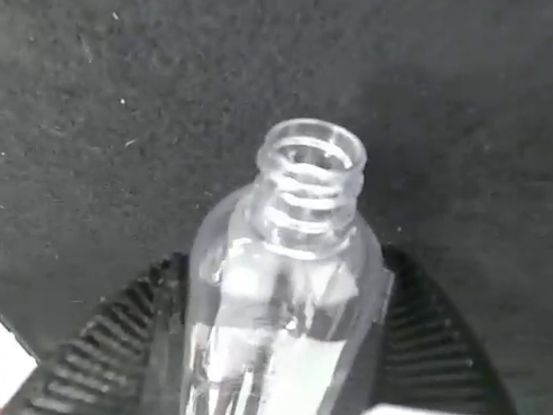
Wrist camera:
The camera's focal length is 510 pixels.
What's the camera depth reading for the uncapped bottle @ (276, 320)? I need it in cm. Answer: 11.9 cm.
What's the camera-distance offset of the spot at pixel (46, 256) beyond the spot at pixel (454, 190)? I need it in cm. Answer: 5.9 cm.
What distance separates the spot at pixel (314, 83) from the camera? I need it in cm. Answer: 12.3 cm.
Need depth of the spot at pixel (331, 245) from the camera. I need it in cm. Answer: 11.8 cm.
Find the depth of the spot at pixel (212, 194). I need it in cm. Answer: 15.2 cm.
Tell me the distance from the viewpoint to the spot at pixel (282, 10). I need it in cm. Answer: 11.4 cm.
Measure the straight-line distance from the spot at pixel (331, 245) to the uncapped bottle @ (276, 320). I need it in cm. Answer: 2.2 cm.
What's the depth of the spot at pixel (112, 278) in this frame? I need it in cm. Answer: 18.9 cm.
